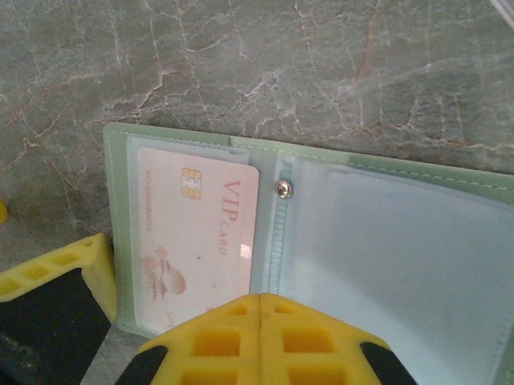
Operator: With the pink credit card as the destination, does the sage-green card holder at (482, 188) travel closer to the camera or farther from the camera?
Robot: Farther.
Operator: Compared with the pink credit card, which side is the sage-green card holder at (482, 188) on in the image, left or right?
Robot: Right.
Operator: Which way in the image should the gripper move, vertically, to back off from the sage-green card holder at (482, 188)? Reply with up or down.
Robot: Down.
